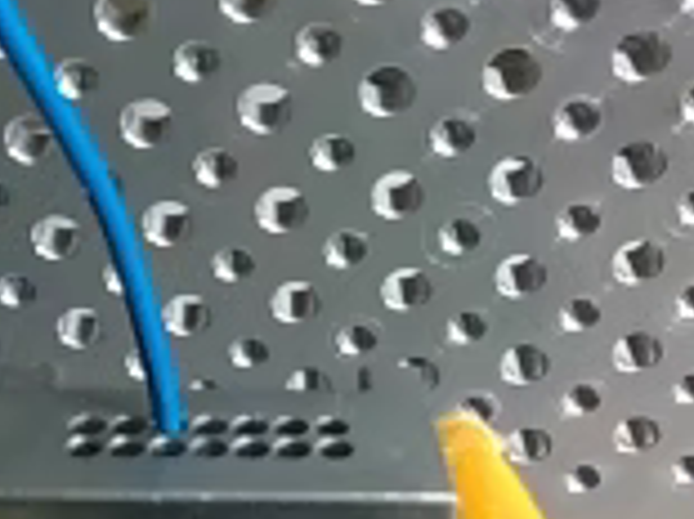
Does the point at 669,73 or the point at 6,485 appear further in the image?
the point at 669,73

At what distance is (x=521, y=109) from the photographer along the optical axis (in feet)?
0.741

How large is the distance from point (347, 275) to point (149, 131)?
1.73 inches

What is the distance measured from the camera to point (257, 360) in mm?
253

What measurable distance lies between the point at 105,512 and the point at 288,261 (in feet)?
0.398

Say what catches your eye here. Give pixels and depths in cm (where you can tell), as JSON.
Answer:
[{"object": "cable", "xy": [11, 15]}, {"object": "grey connector", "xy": [203, 489], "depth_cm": 12.2}]

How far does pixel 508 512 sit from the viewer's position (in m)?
0.131

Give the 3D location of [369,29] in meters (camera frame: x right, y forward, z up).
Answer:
(0.003, 0.216, 0.037)

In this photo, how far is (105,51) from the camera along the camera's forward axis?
21.5 cm

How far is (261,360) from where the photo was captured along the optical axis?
0.827 feet

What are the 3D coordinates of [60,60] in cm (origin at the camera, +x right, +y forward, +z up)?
(-4.7, 21.6, 3.3)

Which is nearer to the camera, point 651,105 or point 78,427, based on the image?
point 78,427

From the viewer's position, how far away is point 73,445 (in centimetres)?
12.8

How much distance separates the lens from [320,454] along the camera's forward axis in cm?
12.9

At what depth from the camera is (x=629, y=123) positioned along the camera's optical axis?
0.750ft

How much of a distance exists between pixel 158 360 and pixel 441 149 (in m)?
0.111

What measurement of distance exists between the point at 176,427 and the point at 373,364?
0.125 meters
